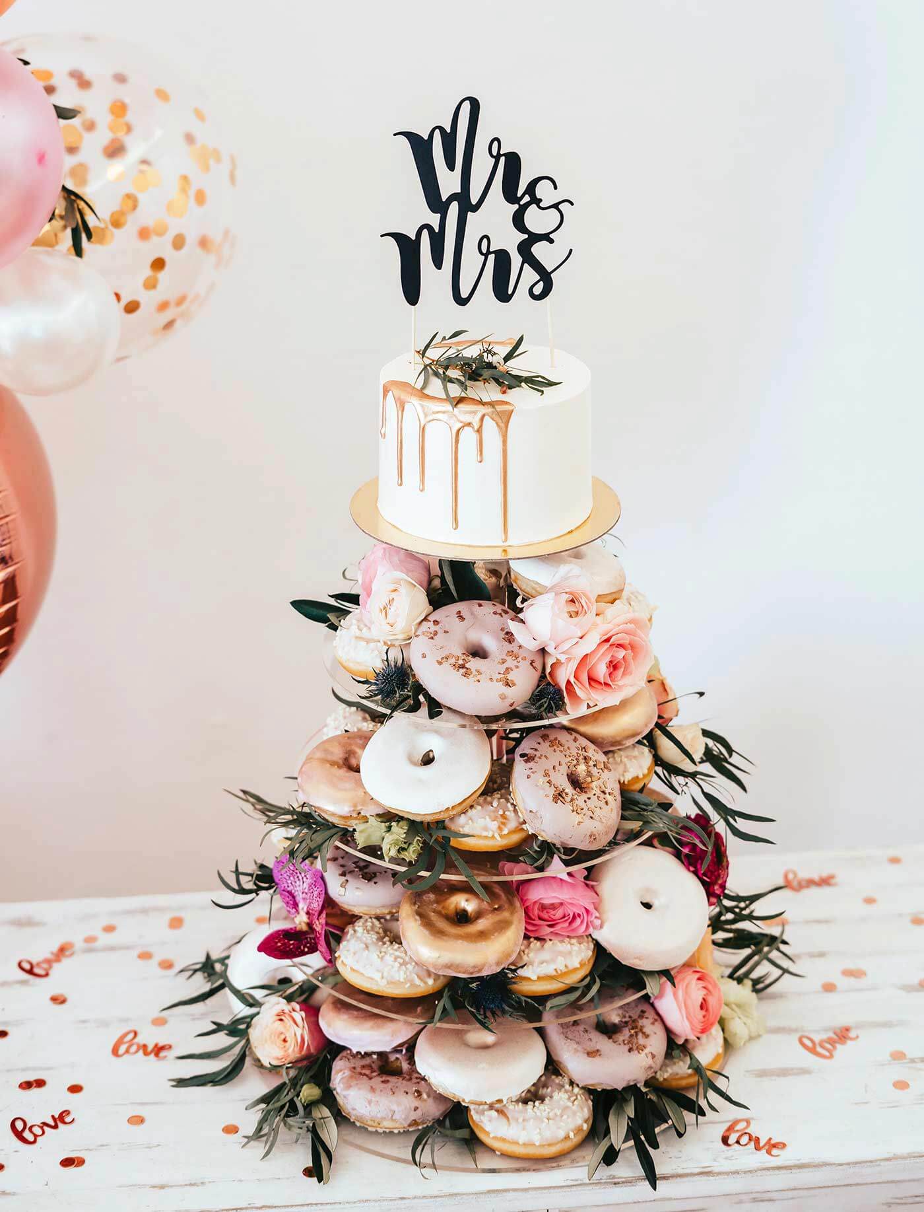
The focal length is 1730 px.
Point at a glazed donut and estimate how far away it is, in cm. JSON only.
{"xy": [480, 1059], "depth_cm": 117.4}
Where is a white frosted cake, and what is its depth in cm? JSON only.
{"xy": [487, 455], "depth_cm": 111.7}
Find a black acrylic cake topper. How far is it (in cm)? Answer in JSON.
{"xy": [470, 204], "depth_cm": 110.7}
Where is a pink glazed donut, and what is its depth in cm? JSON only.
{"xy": [474, 660], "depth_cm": 112.7}
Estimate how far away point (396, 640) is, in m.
1.156
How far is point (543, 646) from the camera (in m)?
1.146
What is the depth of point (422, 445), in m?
1.129
